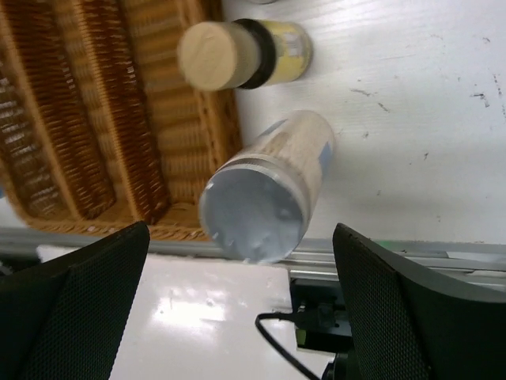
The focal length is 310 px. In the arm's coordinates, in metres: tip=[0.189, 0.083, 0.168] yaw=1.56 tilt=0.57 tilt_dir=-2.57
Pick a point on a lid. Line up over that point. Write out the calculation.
Lid: pixel (218, 53)
Where the gripper would land: (249, 217)
Error right in the picture ≈ -0.013 m
Error up in the picture ≈ 0.077 m
Picture right, in the arm's axes = (cos(yaw), sin(yaw)) = (cos(1.56), sin(1.56)) = (0.011, 1.000)
Picture up, in the arm's axes = (-sin(yaw), cos(yaw)) = (-1.000, 0.011)
Move = error right · picture right + error up · picture up = -0.013 · (0.011, 1.000) + 0.077 · (-1.000, 0.011) = (-0.077, -0.012) m
New position = tip + move = (0.189, 0.083) + (-0.077, -0.012) = (0.112, 0.071) m
Length of the move = √((-0.077)² + (-0.012)²) = 0.078 m
Lined up already (within 0.02 m)? 0.078 ≥ 0.02, so no
